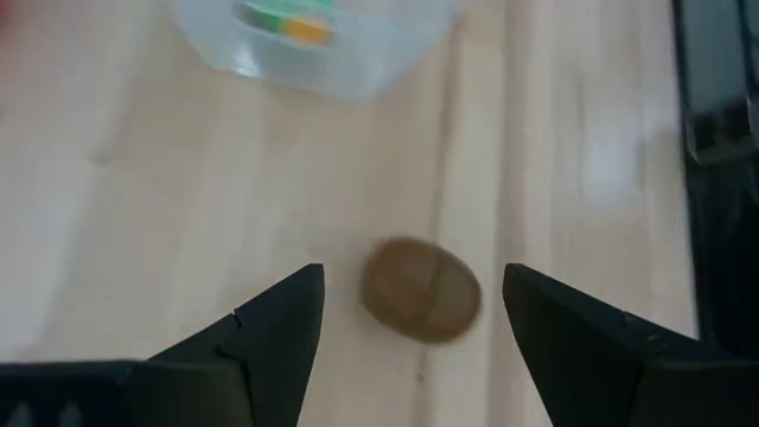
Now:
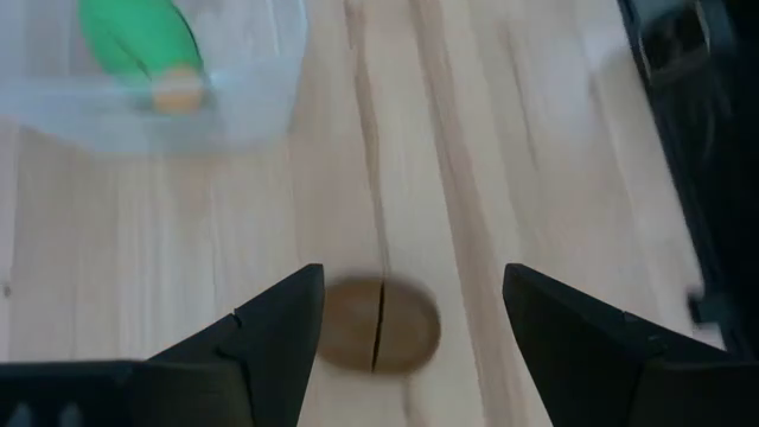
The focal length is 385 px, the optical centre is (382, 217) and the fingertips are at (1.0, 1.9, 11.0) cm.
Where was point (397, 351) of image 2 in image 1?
[441, 315]
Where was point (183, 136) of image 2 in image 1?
[285, 68]
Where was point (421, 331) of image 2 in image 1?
[468, 299]
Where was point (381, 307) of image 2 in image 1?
[437, 269]
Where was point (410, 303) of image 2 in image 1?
[460, 272]
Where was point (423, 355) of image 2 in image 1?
[457, 328]
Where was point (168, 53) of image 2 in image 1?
out of view
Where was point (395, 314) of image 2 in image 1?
[446, 279]
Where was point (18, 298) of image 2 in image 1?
[103, 170]
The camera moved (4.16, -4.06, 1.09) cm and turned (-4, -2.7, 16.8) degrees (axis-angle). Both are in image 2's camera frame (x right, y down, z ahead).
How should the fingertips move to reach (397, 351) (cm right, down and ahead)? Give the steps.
Match in image 1: (441, 315)
Lens distortion: small
Corrected for the turn = (441, 315) rotated by (4, 2.7, -16.8) degrees = (480, 264)
Shift in y = 264 − 351 = -87 px
Pixels from centre = 264 − 217 = 47 px
Depth = (focal length × move down − pixels from centre × move ahead) / shift = (385 × (-4.06) − 47 × 1.09) / (-87) = (-1563.1 − 51.23) / (-87) = -1614.33 / (-87) = 18.6 cm
Right of the camera = (x − centre x) × depth / focal length = (397 − 382) × 18.6 / 385 = 0.7 cm
Down from the camera = (y − centre y) × depth / focal length = (351 − 217) × 18.6 / 385 = 6.5 cm
Offset = (right, down, depth) − fingertips = (0.7, 6.5, 18.6) − (1.0, 1.9, 11.0) = (-0.3, 4.6, 7.6) cm
Is that point where the fingertips would close? no
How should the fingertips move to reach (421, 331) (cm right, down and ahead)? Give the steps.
Match in image 1: (468, 299)
Lens distortion: small
Corrected for the turn = (468, 299) rotated by (4, 2.7, -16.8) degrees = (502, 242)
Shift in y = 242 − 331 = -89 px
Pixels from centre = 242 − 217 = 25 px
Depth = (focal length × move down − pixels from centre × move ahead) / shift = (385 × (-4.06) − 25 × 1.09) / (-89) = (-1563.1 − 27.25) / (-89) = -1590.35 / (-89) = 17.9 cm
Right of the camera = (x − centre x) × depth / focal length = (421 − 382) × 17.9 / 385 = 1.8 cm
Down from the camera = (y − centre y) × depth / focal length = (331 − 217) × 17.9 / 385 = 5.3 cm
Offset = (right, down, depth) − fingertips = (1.8, 5.3, 17.9) − (1.0, 1.9, 11.0) = (0.8, 3.4, 6.9) cm
Is that point where the fingertips would close? no
